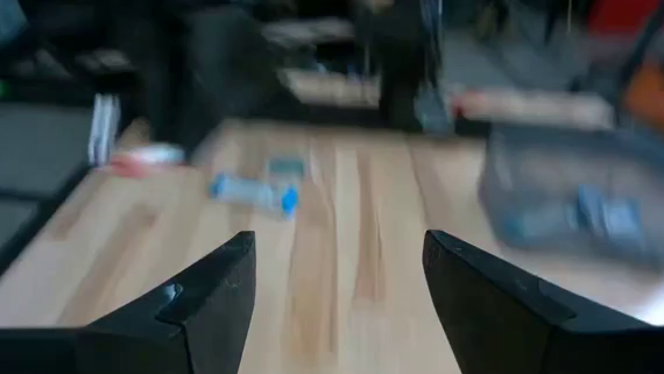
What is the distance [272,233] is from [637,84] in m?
3.014

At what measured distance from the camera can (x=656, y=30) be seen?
2.830 meters

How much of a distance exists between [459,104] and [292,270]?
1.377ft

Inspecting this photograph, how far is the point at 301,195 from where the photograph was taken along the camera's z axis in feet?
1.368

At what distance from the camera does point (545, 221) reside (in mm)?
367

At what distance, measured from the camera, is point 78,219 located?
0.351 m

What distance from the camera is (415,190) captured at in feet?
1.467

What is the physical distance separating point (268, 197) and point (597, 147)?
1.270ft

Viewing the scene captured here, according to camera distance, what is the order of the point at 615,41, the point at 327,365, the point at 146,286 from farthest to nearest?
the point at 615,41 > the point at 146,286 > the point at 327,365

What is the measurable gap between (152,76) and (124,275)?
0.195m

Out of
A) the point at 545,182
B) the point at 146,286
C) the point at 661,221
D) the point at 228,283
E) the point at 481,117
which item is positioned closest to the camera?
the point at 228,283

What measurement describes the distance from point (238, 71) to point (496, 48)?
4.008m

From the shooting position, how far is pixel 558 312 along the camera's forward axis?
6.5 centimetres

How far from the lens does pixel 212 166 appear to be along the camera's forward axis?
0.444m

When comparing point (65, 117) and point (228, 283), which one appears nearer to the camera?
point (228, 283)

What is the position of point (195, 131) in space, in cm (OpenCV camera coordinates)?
(-6.6, -2.7, 18.2)

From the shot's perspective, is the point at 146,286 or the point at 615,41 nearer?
the point at 146,286

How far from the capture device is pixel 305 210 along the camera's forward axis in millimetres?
398

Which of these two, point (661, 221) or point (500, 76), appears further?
point (500, 76)

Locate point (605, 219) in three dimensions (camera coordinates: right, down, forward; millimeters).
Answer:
(291, 35, 416)

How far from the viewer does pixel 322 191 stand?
427 mm

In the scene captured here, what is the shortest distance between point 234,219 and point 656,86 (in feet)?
9.751

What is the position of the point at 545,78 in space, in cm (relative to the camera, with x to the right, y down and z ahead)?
(173.4, -88.0, 314.1)
